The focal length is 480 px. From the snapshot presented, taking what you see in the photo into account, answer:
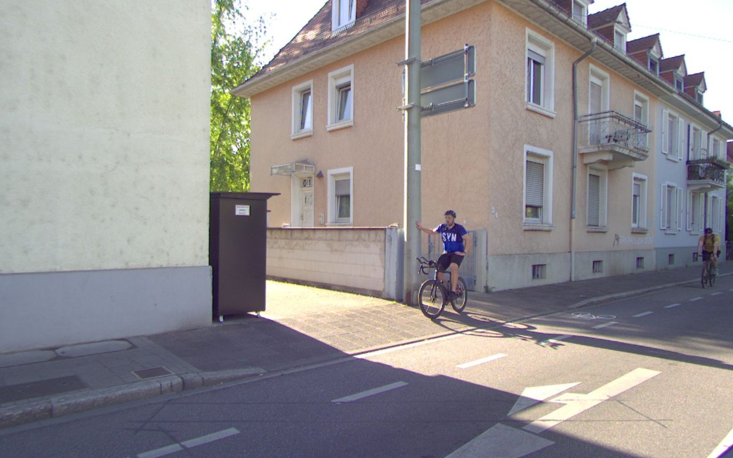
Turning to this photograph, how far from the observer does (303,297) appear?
9.92 meters

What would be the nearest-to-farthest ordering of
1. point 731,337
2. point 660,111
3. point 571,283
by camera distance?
point 731,337 < point 571,283 < point 660,111

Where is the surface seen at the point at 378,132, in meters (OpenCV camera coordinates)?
(0.36, -2.89, 15.13)

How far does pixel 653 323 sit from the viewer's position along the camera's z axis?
8868 millimetres

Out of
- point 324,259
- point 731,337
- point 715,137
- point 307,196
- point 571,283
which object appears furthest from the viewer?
point 715,137

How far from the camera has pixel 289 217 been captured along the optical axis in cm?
1863

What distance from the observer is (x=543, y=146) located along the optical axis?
14207mm

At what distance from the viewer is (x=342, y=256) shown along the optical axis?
11.2 m

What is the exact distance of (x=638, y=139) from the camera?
16.6 m

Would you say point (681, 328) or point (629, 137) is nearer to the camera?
point (681, 328)

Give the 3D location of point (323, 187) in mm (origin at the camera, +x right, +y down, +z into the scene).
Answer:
(-1560, -1422, 17097)

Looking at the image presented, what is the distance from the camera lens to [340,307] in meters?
8.78

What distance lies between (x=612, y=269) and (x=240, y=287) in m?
14.9

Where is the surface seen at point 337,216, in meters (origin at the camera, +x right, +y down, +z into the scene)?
(-1.04, -0.44, 16.93)

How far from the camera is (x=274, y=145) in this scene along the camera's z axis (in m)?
19.4

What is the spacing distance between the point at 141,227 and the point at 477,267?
8374 mm

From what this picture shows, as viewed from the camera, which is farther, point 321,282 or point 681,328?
point 321,282

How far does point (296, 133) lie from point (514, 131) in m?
8.31

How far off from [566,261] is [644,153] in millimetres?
5035

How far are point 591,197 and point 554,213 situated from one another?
3153 millimetres

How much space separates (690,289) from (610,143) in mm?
4659

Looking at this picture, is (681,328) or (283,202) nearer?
(681,328)

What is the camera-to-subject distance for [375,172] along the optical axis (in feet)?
50.1
